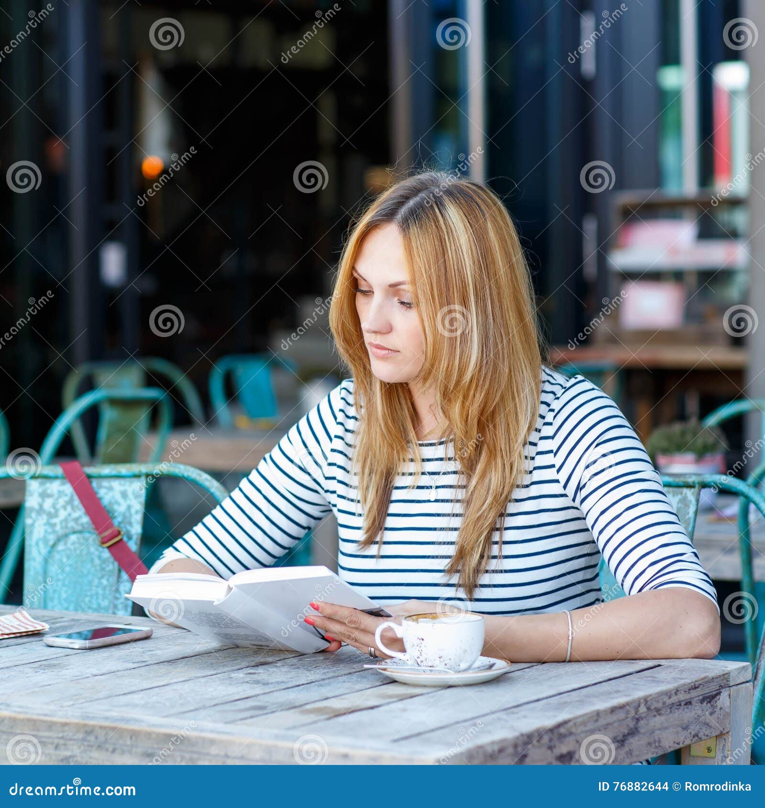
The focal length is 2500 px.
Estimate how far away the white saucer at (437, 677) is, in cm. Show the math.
Edges: (365, 668), (510, 663)
Actual span across the view ≈ 17.1 cm
Apparent span = sqrt((510 - 365)^2 + (668 - 663)^2) = 145 px
Depth = focal length * actual span / apparent span = 2500 * 17.1 / 145 = 294.8 cm
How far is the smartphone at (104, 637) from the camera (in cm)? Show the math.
Edges: (47, 646), (151, 628)
Actual span across the view ≈ 13.7 cm
Apparent span = sqrt((151 - 47)^2 + (646 - 628)^2) = 106 px
Depth = focal length * actual span / apparent span = 2500 * 13.7 / 106 = 323.1 cm
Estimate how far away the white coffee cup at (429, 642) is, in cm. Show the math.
Edges: (374, 639), (484, 639)
Actual span across the view ≈ 13.1 cm
Apparent span = 484 - 374 = 110 px
Depth = focal length * actual span / apparent span = 2500 * 13.1 / 110 = 297.7 cm
